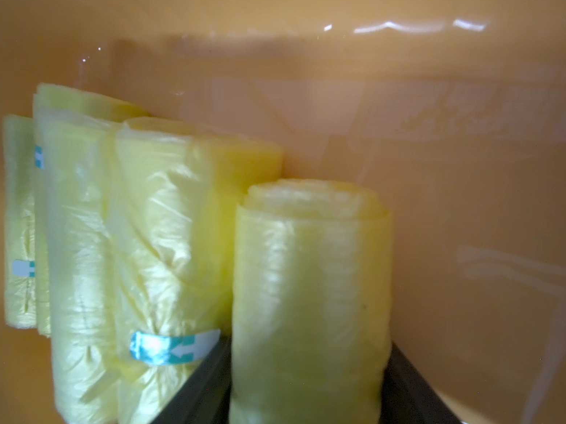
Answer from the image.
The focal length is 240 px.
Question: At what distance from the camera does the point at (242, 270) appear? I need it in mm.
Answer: 71 mm.

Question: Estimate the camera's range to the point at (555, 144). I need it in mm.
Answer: 67 mm.

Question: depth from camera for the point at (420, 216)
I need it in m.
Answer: 0.088 m.

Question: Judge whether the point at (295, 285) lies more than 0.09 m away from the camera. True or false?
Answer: False.

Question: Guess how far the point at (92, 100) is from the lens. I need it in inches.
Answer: 5.2 in.

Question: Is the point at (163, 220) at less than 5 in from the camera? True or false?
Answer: True.

